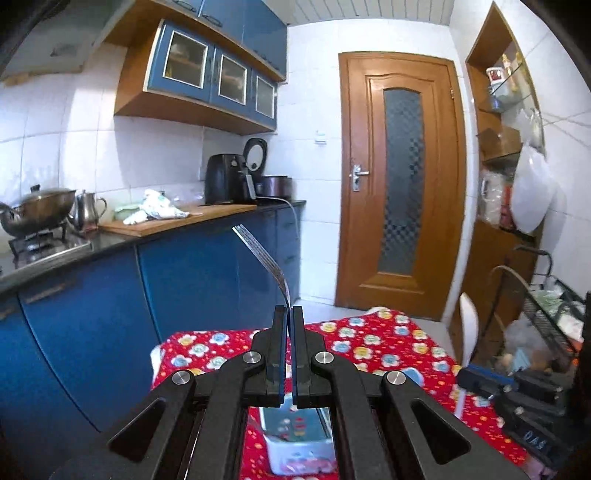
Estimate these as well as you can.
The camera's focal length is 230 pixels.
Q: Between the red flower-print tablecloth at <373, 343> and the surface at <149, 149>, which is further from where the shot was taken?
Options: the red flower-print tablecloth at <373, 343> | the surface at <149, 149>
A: the surface at <149, 149>
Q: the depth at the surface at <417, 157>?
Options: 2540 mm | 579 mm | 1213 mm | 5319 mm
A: 1213 mm
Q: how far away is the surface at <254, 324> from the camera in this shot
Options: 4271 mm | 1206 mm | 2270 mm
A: 1206 mm
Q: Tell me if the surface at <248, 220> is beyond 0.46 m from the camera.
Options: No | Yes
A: Yes
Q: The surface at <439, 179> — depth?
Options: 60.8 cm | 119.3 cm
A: 119.3 cm
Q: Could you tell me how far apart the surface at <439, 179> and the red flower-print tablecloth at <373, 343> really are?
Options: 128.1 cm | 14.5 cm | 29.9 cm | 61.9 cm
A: 128.1 cm
